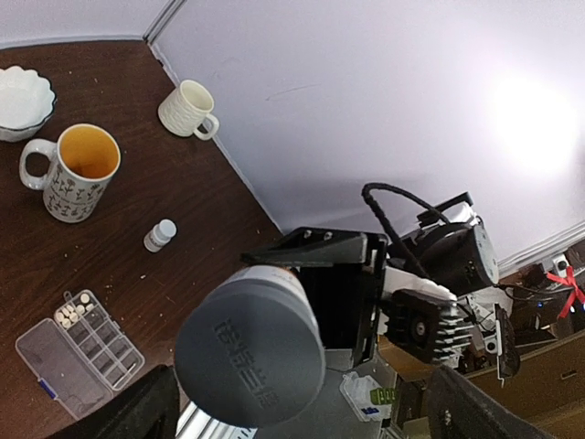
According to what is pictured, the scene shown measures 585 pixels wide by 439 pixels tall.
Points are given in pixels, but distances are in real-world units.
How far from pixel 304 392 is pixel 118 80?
0.694m

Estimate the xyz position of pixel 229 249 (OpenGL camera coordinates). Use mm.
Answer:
(-140, -40, -597)

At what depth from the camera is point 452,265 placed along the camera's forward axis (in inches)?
9.14

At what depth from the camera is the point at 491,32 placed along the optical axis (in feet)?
1.498

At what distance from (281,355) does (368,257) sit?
137 mm

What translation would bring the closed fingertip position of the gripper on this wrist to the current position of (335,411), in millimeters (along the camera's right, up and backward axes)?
(75, -354, -511)

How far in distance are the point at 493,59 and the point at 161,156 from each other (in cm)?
70.3

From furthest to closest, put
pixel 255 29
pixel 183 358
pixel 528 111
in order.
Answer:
pixel 255 29 > pixel 528 111 > pixel 183 358

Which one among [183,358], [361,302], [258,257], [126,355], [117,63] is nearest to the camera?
[183,358]

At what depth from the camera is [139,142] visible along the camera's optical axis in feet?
1.707

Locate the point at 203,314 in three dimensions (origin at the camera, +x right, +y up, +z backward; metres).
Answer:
(-0.031, -0.027, -0.091)

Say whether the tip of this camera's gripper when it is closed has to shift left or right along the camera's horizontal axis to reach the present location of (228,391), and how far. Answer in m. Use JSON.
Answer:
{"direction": "left", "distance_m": 0.025}

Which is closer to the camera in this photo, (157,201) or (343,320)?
(343,320)

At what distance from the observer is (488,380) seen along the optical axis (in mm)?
2241

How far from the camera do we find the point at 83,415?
10.37 inches

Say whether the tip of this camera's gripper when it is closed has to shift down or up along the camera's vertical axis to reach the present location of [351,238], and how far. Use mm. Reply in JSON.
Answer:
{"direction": "up", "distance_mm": 47}

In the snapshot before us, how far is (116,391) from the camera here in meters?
0.309

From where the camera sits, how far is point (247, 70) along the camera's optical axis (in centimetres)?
66.8

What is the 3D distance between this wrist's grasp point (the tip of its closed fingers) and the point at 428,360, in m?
0.089

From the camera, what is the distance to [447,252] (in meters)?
0.239

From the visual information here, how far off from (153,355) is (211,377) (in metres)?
0.367

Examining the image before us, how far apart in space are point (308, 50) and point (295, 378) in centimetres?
67.8

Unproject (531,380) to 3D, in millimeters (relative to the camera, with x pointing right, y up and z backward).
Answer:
(1988, -1309, -1915)

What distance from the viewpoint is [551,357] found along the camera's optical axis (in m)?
1.939

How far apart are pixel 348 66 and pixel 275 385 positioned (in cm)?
65.2

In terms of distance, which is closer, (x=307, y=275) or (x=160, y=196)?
(x=307, y=275)

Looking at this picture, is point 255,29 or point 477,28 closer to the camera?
point 477,28
